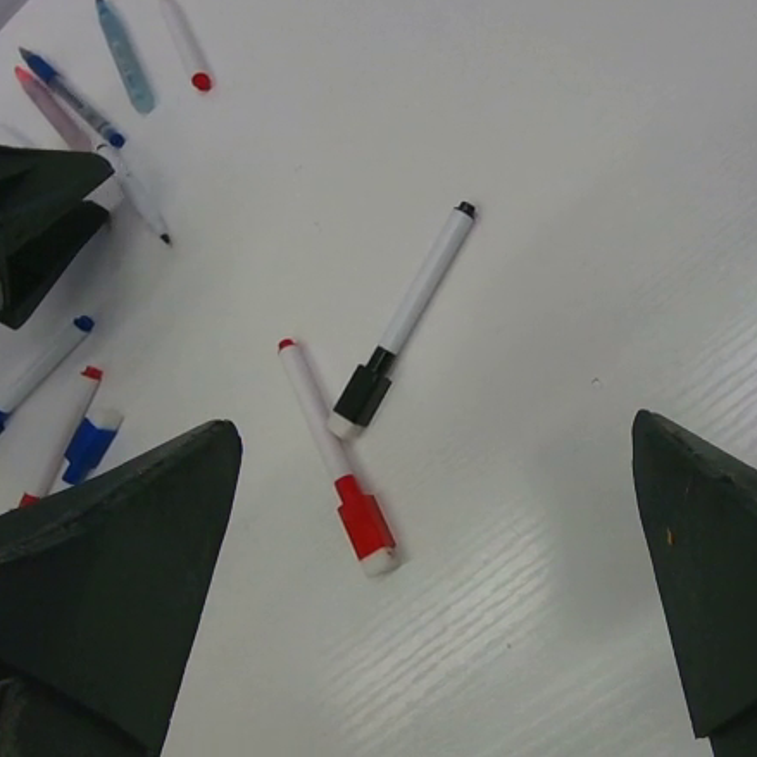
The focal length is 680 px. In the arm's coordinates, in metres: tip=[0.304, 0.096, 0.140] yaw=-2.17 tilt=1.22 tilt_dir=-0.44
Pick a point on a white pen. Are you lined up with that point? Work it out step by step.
White pen: pixel (359, 402)
Spot straight below the gripper: (575, 488)
Offset right in the image ≈ -0.084 m
Offset up in the image ≈ 0.037 m
Image right, in the arm's axes = (cos(yaw), sin(yaw)) = (cos(-2.17), sin(-2.17)) = (-0.564, -0.826)
Image up, in the arm's axes = (-sin(yaw), cos(yaw)) = (0.826, -0.564)
Move = offset right × image right + offset up × image up = -0.084 × (-0.564, -0.826) + 0.037 × (0.826, -0.564) = (0.078, 0.049) m
Goal = tip + move = (0.304, 0.096) + (0.078, 0.049) = (0.382, 0.145) m
Distance to move = √(0.078² + 0.049²) = 0.092 m
Lined up (within 0.02 m)? 0.092 ≥ 0.02, so no
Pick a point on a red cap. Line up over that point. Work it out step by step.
Red cap: pixel (368, 528)
Spot straight below the gripper: (575, 488)
Offset right in the image ≈ -0.081 m
Offset up in the image ≈ -0.013 m
Image right, in the arm's axes = (cos(yaw), sin(yaw)) = (cos(-2.17), sin(-2.17)) = (-0.564, -0.826)
Image up, in the arm's axes = (-sin(yaw), cos(yaw)) = (0.826, -0.564)
Move = offset right × image right + offset up × image up = -0.081 × (-0.564, -0.826) + (-0.013) × (0.826, -0.564) = (0.035, 0.074) m
Goal = tip + move = (0.304, 0.096) + (0.035, 0.074) = (0.339, 0.170) m
Distance to move = √(0.035² + 0.074²) = 0.082 m
Already lined up (within 0.02 m)? 0.082 ≥ 0.02, so no
